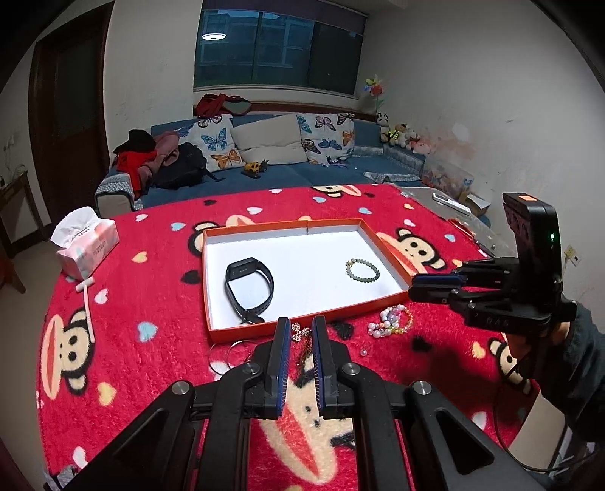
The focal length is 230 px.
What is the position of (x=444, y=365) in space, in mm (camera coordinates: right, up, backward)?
(194, -141, -252)

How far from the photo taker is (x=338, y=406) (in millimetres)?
66

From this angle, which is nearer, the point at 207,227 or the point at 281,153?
the point at 207,227

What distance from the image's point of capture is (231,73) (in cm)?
178.4

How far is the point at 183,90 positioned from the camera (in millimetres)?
1288

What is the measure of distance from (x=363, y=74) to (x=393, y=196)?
285.4 cm

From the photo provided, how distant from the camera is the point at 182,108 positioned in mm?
1399

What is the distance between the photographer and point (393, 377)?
0.241m

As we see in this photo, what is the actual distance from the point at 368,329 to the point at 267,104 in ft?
7.369

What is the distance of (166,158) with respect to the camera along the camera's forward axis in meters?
1.199

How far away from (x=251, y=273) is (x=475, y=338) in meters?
0.374

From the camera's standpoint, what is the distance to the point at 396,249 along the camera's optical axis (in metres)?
0.442

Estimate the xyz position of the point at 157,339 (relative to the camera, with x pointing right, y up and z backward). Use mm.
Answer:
(-181, -95, -238)

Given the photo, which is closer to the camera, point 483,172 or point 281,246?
point 281,246

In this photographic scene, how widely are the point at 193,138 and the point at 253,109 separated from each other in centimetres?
73.4

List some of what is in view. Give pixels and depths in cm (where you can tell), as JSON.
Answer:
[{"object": "orange tray", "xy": [207, 287]}, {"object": "fine chain necklace", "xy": [301, 333]}, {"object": "black wristband", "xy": [249, 291], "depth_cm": 31.5}, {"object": "pearl bracelet", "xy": [389, 323]}, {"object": "green bead bracelet", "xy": [362, 269]}, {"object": "counter", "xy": [158, 287], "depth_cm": 29.7}]

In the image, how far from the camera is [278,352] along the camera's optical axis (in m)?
0.090

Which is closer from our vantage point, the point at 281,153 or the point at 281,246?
the point at 281,246
